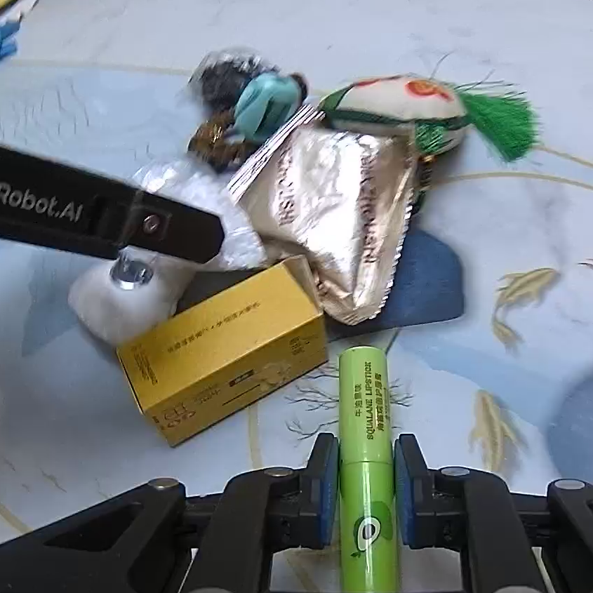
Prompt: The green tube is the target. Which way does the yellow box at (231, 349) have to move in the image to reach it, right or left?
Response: right

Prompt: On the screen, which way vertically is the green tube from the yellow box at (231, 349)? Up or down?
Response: down

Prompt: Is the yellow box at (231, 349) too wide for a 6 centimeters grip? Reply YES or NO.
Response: NO

